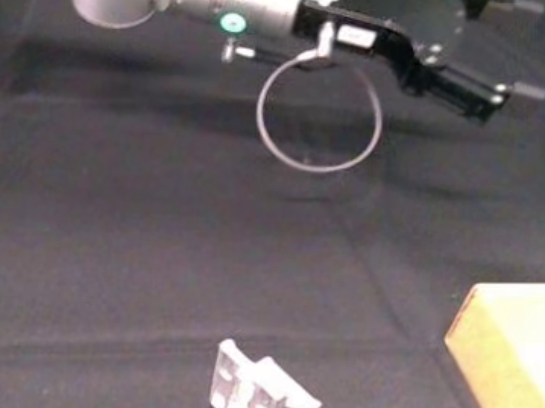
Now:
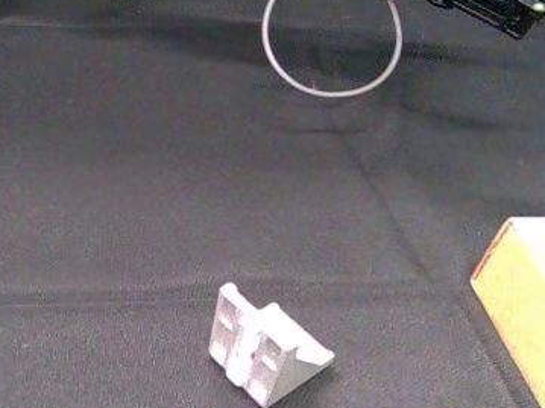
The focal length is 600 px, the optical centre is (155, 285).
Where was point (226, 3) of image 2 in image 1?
[226, 83]
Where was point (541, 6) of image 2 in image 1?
[498, 99]
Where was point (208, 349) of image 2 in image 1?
[209, 398]
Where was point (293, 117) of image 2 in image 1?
[286, 187]
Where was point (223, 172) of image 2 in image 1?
[223, 237]
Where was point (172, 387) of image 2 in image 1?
out of view
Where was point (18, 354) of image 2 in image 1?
[40, 399]
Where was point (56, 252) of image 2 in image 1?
[73, 308]
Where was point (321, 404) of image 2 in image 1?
out of view
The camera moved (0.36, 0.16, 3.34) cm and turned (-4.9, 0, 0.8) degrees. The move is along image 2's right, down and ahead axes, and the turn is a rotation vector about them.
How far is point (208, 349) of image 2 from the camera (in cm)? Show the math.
In image 1: (209, 398)
Lens distortion: small
Without the rotation = (209, 398) rotated by (4.9, 0, -0.8) degrees = (210, 345)
Parallax in y = 345 − 349 = -4 px, too small to triangulate
Depth ≈ 25.0 cm
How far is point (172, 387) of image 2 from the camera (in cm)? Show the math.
In image 1: out of view, so can't triangulate
Depth ≈ 23.7 cm
